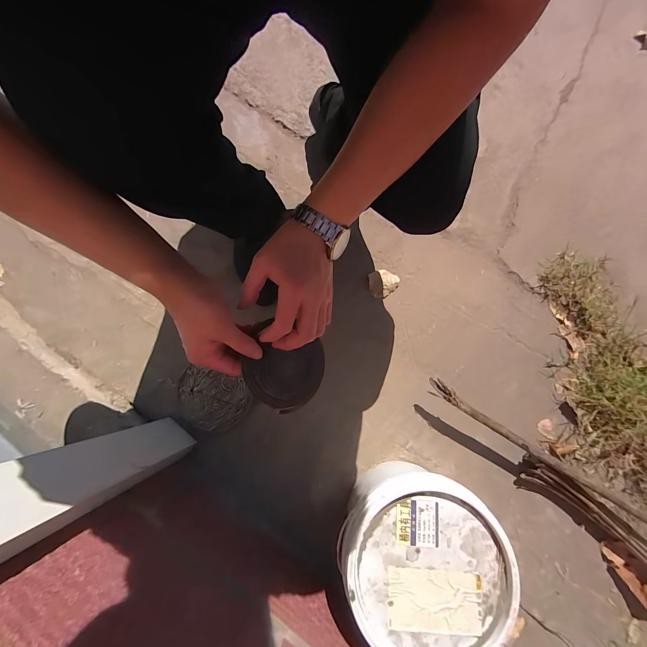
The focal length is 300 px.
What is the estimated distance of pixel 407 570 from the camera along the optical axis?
0.42m

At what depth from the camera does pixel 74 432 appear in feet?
1.76

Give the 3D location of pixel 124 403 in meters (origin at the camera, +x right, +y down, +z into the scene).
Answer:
(-0.419, 0.168, 0.625)

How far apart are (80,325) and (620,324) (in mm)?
1207

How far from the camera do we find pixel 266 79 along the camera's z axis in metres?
0.80

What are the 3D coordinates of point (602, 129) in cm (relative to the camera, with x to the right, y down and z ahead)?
(73.2, -50.9, 77.8)

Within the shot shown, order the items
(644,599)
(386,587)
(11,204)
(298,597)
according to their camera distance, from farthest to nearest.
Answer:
(644,599) → (298,597) → (386,587) → (11,204)

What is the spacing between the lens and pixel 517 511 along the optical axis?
0.59 metres

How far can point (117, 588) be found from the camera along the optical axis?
304 mm

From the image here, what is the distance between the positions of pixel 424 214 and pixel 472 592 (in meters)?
0.53

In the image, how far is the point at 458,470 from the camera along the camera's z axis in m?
0.61

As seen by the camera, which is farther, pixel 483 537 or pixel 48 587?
pixel 483 537

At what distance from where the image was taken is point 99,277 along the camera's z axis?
0.69 m

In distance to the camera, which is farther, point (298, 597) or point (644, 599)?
point (644, 599)

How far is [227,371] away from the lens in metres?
0.36

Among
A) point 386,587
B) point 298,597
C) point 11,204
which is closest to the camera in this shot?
point 11,204

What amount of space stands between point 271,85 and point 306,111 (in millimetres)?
120

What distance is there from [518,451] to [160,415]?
0.73 metres

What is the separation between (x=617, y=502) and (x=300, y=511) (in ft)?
1.94

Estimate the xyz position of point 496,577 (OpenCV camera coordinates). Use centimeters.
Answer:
(23.9, 35.2, 41.2)

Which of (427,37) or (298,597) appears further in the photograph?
(298,597)

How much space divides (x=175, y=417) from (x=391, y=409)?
0.45m

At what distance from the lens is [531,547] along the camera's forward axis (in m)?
0.58
